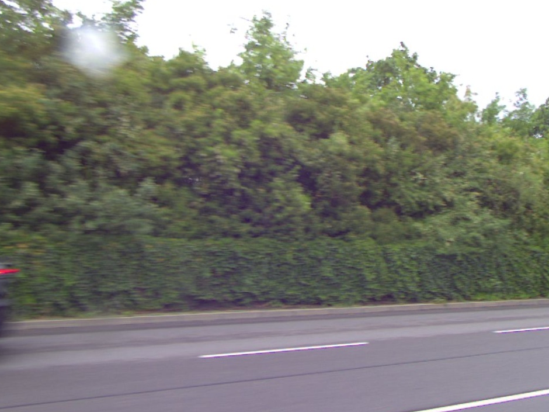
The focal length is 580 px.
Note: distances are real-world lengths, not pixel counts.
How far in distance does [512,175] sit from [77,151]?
12.3 meters

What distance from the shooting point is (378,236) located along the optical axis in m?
14.8

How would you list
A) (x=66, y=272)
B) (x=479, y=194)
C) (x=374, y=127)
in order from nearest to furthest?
(x=66, y=272) → (x=374, y=127) → (x=479, y=194)

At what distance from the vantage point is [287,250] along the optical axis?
42.6 feet

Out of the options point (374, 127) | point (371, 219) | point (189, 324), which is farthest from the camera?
point (374, 127)

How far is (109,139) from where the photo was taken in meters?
11.8

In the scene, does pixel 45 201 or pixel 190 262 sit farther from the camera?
pixel 190 262

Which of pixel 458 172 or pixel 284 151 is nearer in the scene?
pixel 284 151

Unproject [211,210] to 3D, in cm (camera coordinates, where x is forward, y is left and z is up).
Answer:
(1278, 141, -11)

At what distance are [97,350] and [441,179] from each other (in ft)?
40.6

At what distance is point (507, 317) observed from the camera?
1188cm

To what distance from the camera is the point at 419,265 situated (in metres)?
15.1

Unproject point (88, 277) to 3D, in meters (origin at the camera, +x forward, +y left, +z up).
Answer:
(10.77, 3.52, -1.31)

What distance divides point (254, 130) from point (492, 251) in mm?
8240

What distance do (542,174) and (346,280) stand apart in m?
10.1

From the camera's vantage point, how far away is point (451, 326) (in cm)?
1047

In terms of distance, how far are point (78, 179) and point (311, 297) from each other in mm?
5737

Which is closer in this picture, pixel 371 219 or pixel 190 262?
pixel 190 262

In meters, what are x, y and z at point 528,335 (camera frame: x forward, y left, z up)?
(9.59, -4.27, -2.10)

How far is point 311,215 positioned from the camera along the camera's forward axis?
1405cm

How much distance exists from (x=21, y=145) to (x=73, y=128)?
125 cm

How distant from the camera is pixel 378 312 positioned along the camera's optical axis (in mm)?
12186

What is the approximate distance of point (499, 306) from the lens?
14106mm
